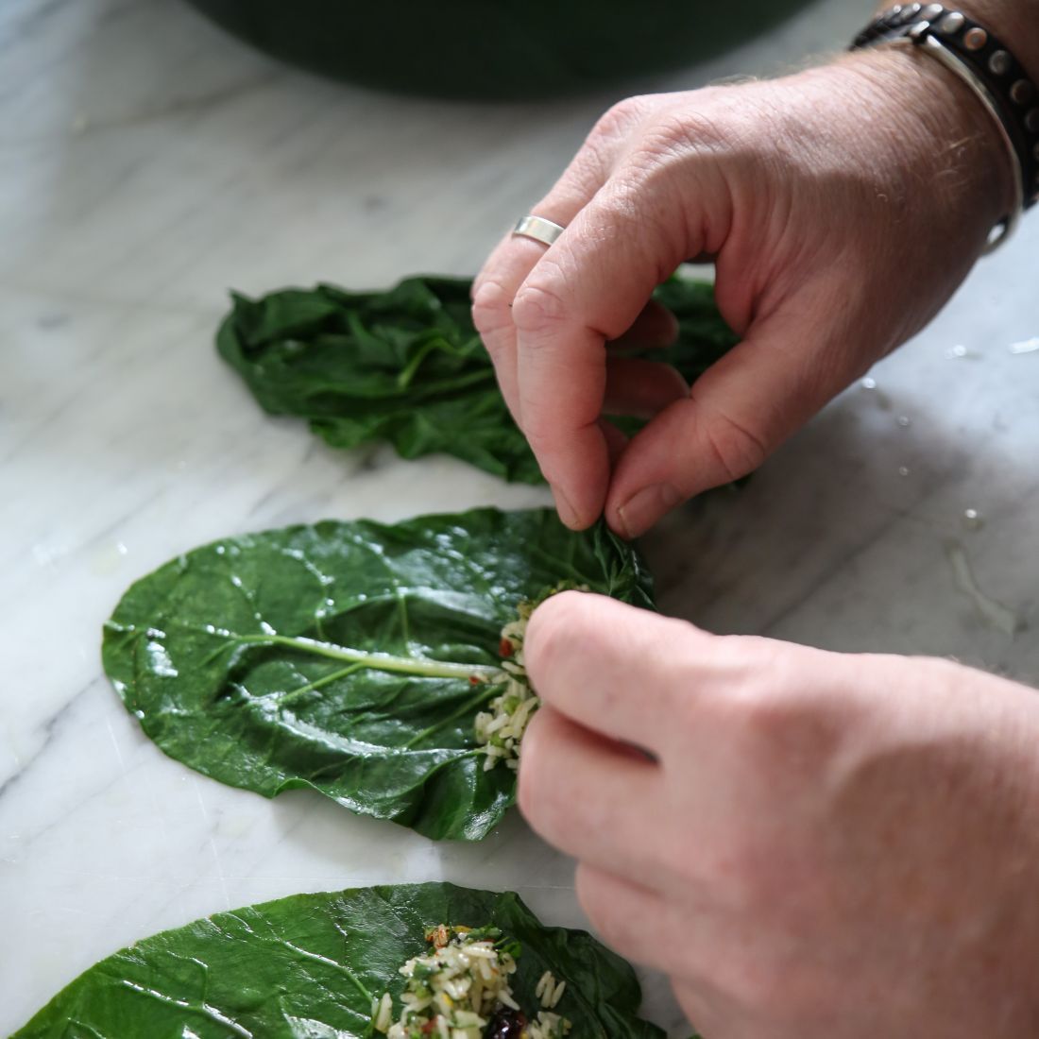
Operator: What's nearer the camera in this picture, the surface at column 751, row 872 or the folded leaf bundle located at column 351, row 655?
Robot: In the depth comparison of the surface at column 751, row 872 and the folded leaf bundle located at column 351, row 655, the closer one is the surface at column 751, row 872.
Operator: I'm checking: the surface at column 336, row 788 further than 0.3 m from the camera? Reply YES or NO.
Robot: YES
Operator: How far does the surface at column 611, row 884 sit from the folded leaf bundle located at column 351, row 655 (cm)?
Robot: The folded leaf bundle located at column 351, row 655 and the surface at column 611, row 884 sit about 12.4 cm from each other.
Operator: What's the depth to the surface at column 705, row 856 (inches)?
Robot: The range from the camera to the surface at column 705, row 856 is 13.4 in.
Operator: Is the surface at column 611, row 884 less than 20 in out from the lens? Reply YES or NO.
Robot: YES
